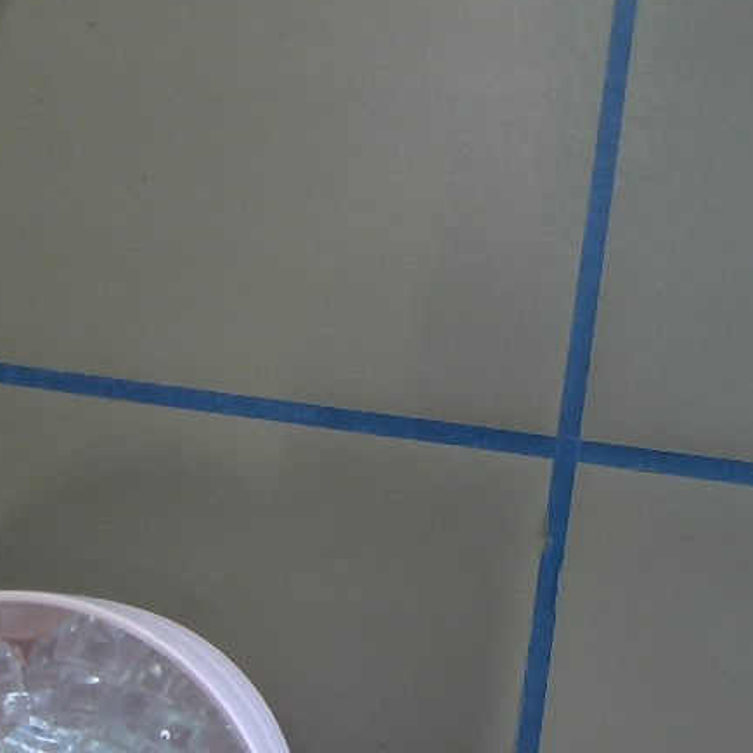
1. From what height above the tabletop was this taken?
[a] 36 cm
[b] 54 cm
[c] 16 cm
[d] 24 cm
[a] 36 cm
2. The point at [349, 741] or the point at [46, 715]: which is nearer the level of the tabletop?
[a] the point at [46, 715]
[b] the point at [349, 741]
[b] the point at [349, 741]
